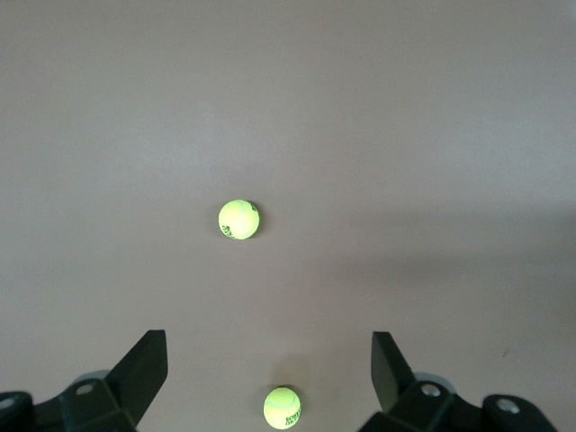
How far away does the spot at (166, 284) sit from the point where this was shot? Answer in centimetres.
The spot at (166, 284) sits about 65.0cm away.
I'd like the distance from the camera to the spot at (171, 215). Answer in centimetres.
63.3cm.
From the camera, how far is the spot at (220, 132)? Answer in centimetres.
It's about 61.2cm away.
